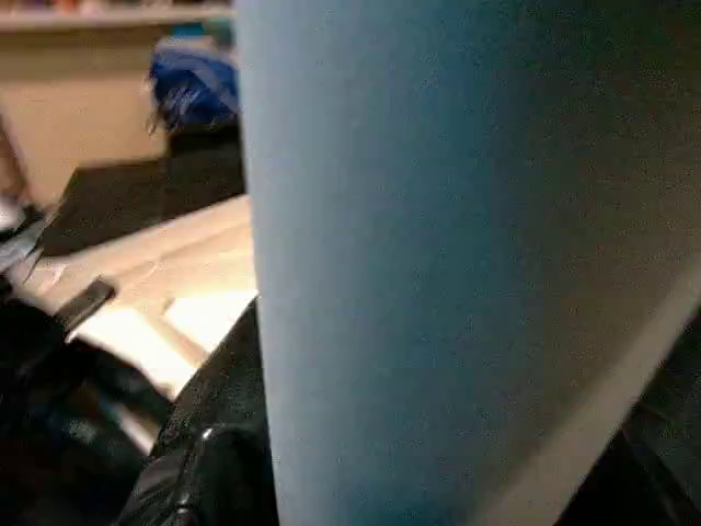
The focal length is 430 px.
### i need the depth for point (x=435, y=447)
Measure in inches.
roughly 2.2 inches

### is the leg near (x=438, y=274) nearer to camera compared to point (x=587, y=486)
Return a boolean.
true

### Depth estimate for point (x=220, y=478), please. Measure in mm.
roughly 61 millimeters

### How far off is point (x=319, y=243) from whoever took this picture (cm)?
roughly 4.9 centimeters

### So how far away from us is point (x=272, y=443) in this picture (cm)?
roughly 6.7 centimeters

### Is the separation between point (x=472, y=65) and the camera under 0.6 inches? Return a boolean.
false

